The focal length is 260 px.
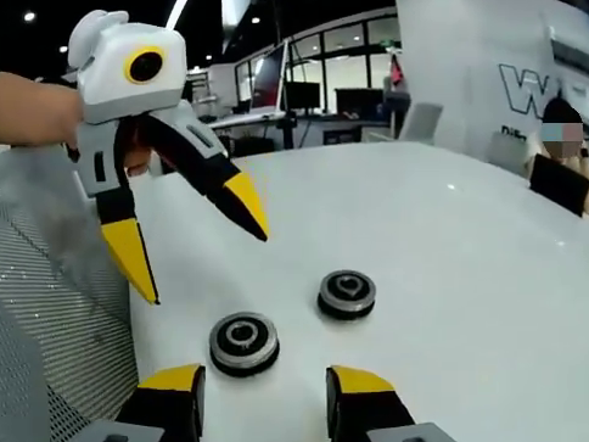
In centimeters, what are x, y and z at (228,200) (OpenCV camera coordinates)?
(-4.5, -1.4, 17.0)

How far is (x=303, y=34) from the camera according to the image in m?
3.211

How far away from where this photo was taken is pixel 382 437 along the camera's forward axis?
47 millimetres

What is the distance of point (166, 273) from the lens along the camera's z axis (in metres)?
0.223

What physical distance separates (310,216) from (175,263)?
0.181 meters

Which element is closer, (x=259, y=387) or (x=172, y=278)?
(x=259, y=387)

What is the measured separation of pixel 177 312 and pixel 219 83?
16.171 feet

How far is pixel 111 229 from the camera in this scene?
0.116 m

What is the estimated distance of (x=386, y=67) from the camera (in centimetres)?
265.7

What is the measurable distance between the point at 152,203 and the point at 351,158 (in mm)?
491

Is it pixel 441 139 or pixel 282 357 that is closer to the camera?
pixel 282 357

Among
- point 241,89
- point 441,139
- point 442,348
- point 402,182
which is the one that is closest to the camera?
point 442,348

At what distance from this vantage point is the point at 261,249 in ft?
0.866

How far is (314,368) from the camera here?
0.139 meters

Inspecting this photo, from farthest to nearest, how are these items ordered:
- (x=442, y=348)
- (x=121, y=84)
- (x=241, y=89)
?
1. (x=241, y=89)
2. (x=442, y=348)
3. (x=121, y=84)

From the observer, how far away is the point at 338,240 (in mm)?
281

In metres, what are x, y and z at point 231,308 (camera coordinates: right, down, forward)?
(-0.048, 0.067, 0.186)

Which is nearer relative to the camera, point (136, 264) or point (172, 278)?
point (136, 264)

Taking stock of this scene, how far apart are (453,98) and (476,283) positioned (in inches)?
94.19

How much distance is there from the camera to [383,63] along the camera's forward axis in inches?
104.61

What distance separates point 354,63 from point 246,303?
11.994 feet

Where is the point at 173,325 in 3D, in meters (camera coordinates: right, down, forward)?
(-0.089, 0.078, 0.165)

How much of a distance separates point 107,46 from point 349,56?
3.718m
